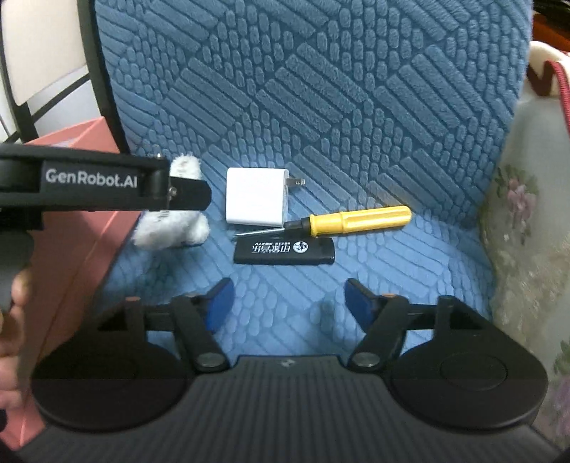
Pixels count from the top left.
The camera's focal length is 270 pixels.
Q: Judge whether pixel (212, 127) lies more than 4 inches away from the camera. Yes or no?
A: yes
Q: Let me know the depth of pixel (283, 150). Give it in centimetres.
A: 21.3 centimetres
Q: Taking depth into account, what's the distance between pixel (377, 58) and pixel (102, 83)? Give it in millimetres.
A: 272 millimetres
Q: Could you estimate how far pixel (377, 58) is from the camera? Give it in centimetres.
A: 14.3 centimetres
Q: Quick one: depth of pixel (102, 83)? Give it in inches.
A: 7.9 inches
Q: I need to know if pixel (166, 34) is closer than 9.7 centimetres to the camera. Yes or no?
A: no
